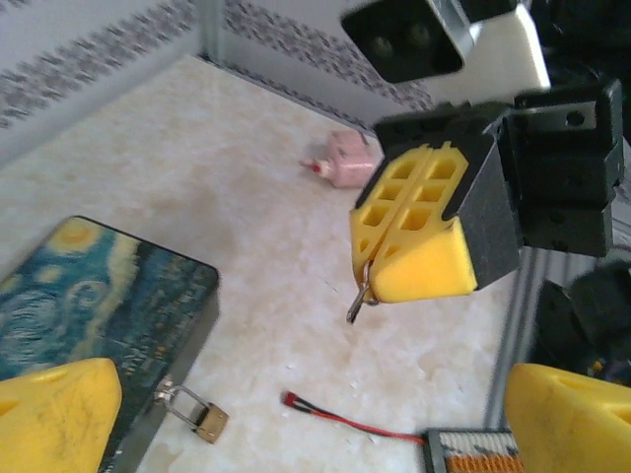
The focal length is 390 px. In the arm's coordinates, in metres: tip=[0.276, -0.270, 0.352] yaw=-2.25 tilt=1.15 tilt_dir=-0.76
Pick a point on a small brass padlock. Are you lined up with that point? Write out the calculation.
Small brass padlock: pixel (208, 421)
Where the gripper would land if lowered straight down: below the image
Error right in the image ≈ -0.046 m
Error up in the image ≈ 0.066 m
Image right, in the arm's axes = (cos(yaw), sin(yaw)) = (cos(-2.25), sin(-2.25)) = (-0.628, -0.778)
Image up, in the arm's axes = (-sin(yaw), cos(yaw)) = (0.778, -0.628)
Move = error right × image right + error up × image up = -0.046 × (-0.628, -0.778) + 0.066 × (0.778, -0.628) = (0.080, -0.006) m
Goal = tip + move = (0.276, -0.270) + (0.080, -0.006) = (0.356, -0.276) m
Distance to move = √(0.080² + (-0.006)²) = 0.080 m
Lined up (within 0.02 m)? 0.080 ≥ 0.02, so no
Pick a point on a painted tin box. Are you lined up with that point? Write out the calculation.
Painted tin box: pixel (94, 315)
Where the gripper would land if lowered straight down: below the image
Error right in the image ≈ -0.156 m
Error up in the image ≈ 0.133 m
Image right, in the arm's axes = (cos(yaw), sin(yaw)) = (cos(-2.25), sin(-2.25)) = (-0.628, -0.778)
Image up, in the arm's axes = (-sin(yaw), cos(yaw)) = (0.778, -0.628)
Move = error right × image right + error up × image up = -0.156 × (-0.628, -0.778) + 0.133 × (0.778, -0.628) = (0.201, 0.038) m
Goal = tip + move = (0.276, -0.270) + (0.201, 0.038) = (0.477, -0.232) m
Distance to move = √(0.201² + 0.038²) = 0.205 m
Lined up (within 0.02 m)? 0.205 ≥ 0.02, so no
